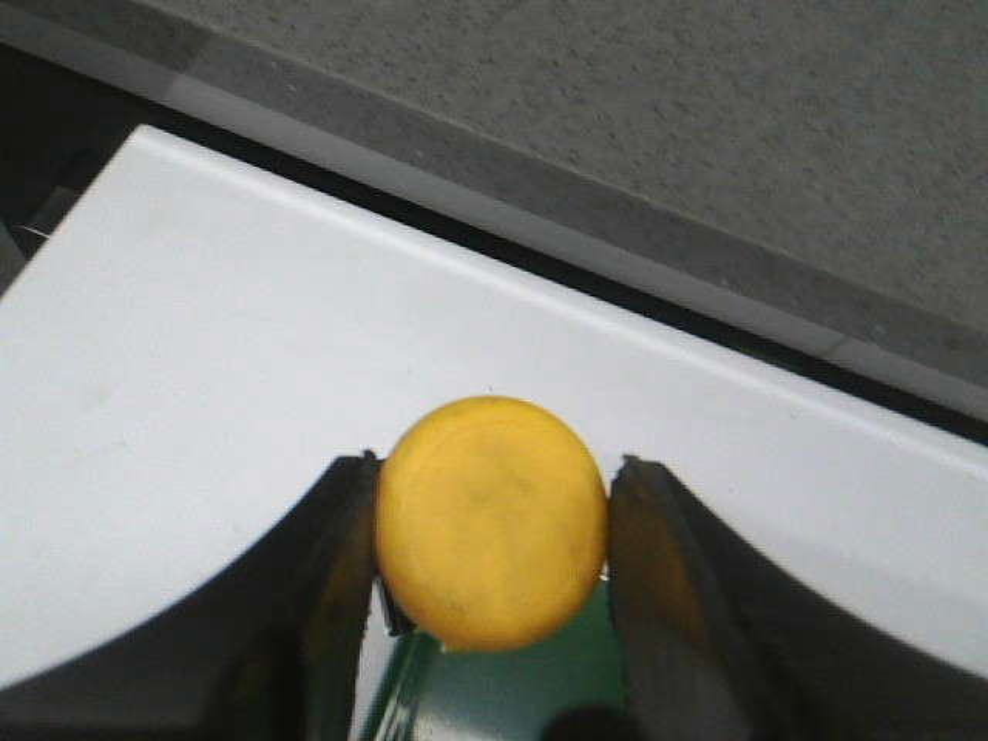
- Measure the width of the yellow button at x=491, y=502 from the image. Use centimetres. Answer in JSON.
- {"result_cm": 3.6}
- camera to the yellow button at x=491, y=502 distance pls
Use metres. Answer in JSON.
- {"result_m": 0.118}
